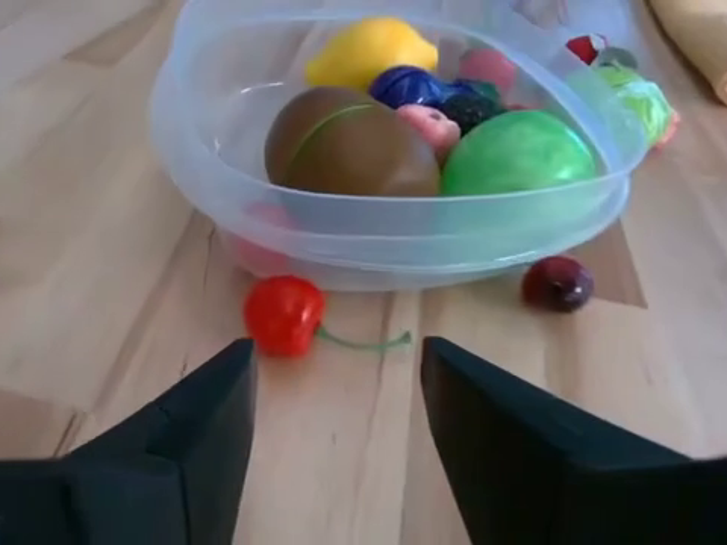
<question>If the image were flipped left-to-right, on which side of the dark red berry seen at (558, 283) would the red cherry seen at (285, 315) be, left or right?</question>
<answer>right</answer>
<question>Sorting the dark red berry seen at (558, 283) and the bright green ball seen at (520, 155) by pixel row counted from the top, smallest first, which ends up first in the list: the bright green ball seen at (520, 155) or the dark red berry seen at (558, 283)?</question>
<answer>the bright green ball</answer>
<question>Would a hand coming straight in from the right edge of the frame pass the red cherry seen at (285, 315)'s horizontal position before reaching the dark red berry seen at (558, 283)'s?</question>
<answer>no</answer>
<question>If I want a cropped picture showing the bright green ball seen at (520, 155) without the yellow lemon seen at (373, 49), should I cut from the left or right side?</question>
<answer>left</answer>
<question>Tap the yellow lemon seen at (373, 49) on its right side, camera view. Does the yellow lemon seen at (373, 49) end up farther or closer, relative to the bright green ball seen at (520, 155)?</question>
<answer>farther</answer>
